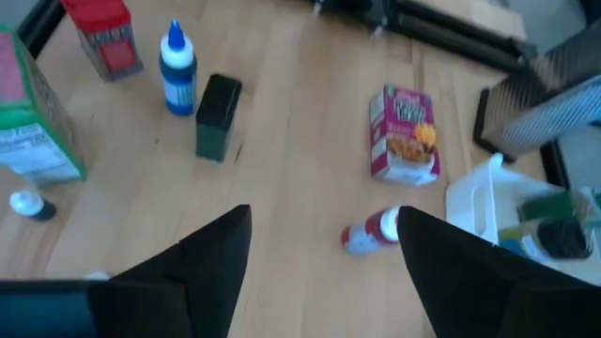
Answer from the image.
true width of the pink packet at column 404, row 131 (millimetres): 85
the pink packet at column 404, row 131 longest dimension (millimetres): 131
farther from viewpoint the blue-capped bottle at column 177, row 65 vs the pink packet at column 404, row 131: pink packet
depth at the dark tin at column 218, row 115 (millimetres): 274
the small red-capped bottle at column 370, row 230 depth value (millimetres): 291
